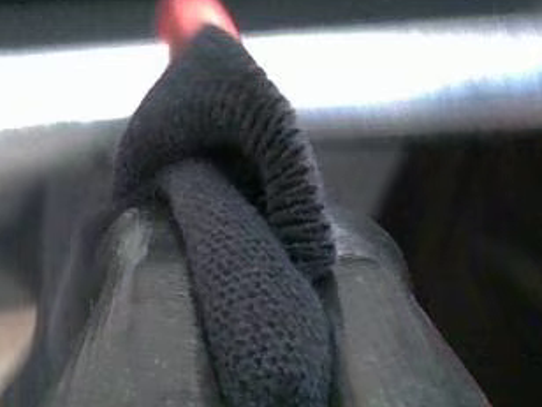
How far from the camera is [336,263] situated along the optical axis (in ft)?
0.231

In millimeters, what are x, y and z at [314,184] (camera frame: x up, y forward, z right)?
(2, 70, 4)

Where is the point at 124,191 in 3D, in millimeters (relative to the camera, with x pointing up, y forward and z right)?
(1, 85, -18)

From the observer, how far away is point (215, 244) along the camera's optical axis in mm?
65

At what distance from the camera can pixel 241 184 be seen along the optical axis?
0.244 ft

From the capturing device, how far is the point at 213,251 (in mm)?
65

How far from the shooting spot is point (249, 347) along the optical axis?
0.058 meters

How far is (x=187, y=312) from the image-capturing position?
2.45 inches

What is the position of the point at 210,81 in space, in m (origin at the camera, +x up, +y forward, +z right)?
(0.013, 0.076, -0.007)

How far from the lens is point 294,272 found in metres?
0.066

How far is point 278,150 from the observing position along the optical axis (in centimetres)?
7.0

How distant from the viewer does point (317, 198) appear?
7.0 centimetres

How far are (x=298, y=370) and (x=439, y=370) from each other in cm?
1.2

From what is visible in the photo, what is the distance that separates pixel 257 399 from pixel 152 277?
0.63 inches
